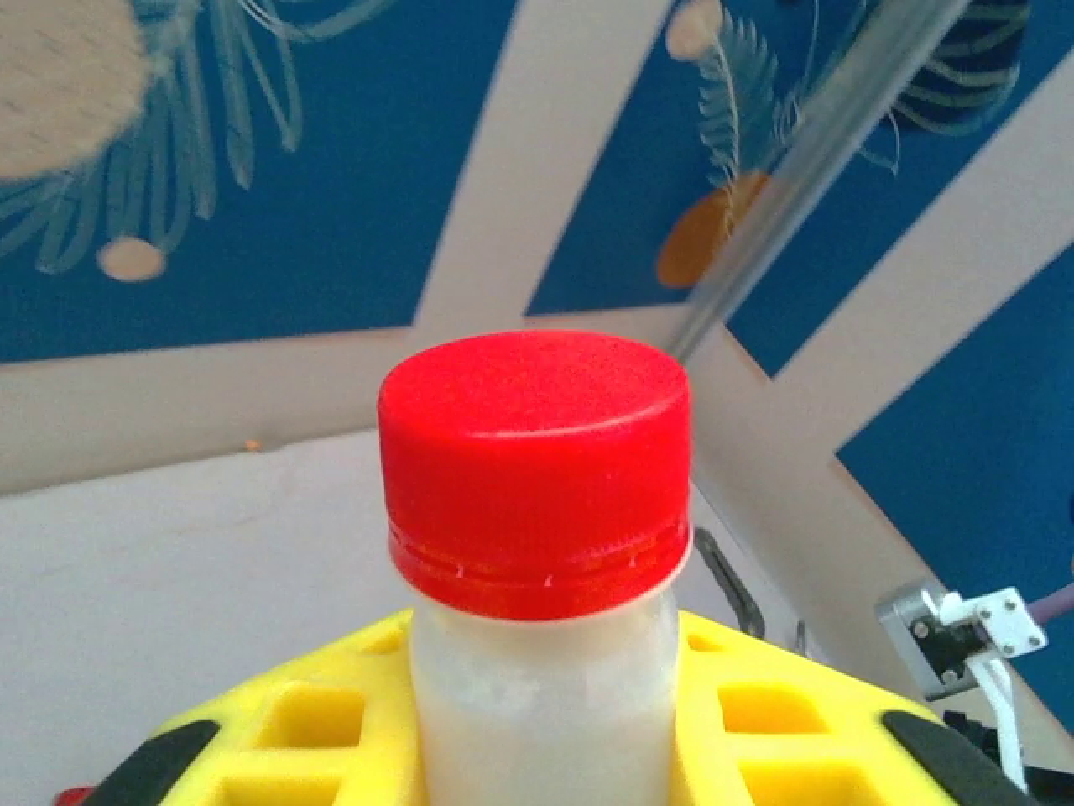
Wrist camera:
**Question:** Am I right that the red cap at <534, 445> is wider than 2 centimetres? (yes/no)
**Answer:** yes

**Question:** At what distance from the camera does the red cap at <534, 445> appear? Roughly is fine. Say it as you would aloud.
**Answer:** six centimetres

